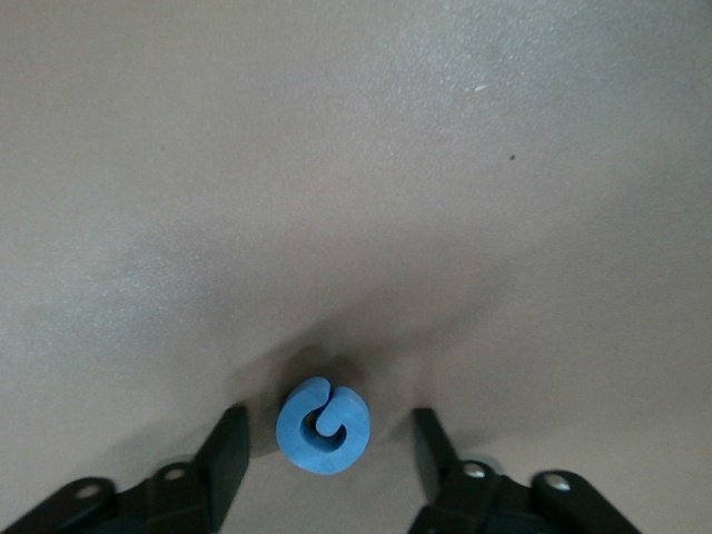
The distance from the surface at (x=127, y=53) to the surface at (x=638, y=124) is 6.3 inches.
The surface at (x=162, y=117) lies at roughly 5.4 inches from the camera.
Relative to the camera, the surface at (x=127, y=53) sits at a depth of 5.2 inches.
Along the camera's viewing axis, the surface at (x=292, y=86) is 5.2 inches out.
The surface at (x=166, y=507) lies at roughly 3.7 inches from the camera.
